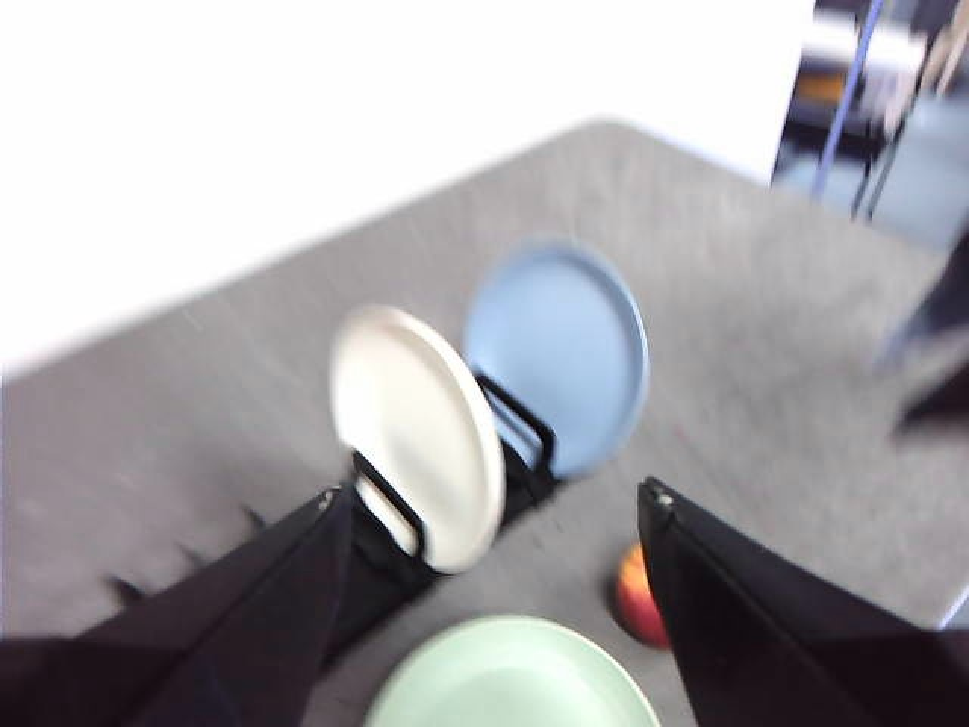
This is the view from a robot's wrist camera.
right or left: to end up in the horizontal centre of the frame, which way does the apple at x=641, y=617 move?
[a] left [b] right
[a] left
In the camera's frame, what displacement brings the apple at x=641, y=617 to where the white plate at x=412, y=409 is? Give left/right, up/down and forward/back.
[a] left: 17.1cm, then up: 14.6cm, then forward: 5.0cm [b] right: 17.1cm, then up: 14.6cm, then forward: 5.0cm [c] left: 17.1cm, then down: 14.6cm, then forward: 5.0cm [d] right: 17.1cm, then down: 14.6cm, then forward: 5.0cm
[a] left: 17.1cm, then up: 14.6cm, then forward: 5.0cm
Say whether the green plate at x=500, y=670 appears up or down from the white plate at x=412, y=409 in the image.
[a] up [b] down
[b] down
